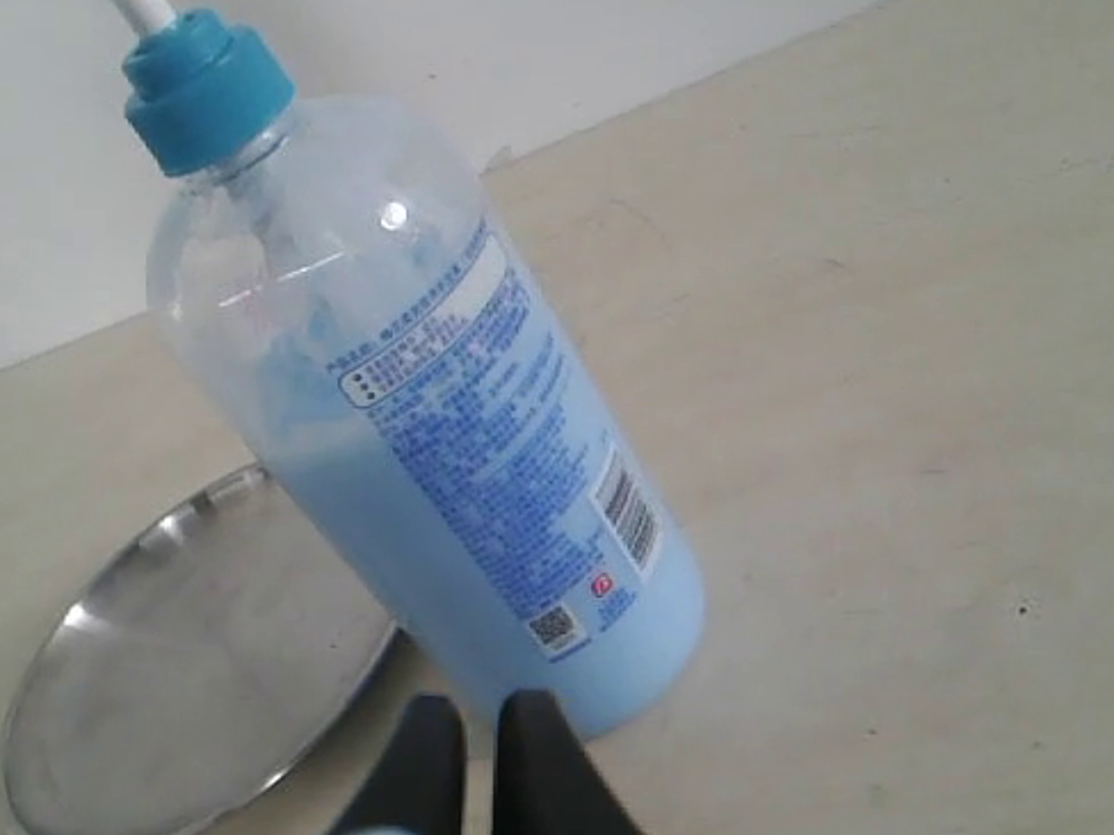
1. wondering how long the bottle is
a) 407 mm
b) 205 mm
b) 205 mm
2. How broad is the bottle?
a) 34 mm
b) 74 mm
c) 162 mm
b) 74 mm
